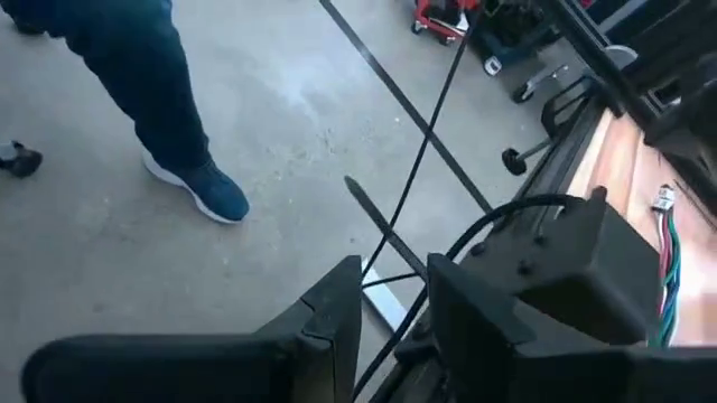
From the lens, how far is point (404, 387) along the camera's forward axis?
0.117 metres

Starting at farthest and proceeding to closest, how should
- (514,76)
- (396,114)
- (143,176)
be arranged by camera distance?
(514,76) > (396,114) > (143,176)

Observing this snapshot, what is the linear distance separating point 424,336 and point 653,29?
18.54 inches

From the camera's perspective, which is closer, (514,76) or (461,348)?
(461,348)

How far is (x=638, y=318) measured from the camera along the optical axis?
0.319 feet

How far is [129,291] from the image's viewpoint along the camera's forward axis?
2.330 feet

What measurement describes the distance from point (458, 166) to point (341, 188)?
58.6cm

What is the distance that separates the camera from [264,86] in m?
1.136

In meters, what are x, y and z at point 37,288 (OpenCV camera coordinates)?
(-0.577, 0.153, 0.643)

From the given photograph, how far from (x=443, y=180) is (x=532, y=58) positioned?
1373mm

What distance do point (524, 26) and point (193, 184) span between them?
1.797m

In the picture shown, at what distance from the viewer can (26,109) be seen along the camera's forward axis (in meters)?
0.757

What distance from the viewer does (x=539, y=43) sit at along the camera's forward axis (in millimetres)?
1852

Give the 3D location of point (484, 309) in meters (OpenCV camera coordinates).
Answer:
(0.024, 0.021, 0.070)

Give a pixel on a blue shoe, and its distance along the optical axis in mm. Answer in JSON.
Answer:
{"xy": [207, 184], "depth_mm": 815}

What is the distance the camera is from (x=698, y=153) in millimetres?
179

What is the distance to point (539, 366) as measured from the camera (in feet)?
0.169

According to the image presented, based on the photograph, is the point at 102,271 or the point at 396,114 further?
the point at 396,114
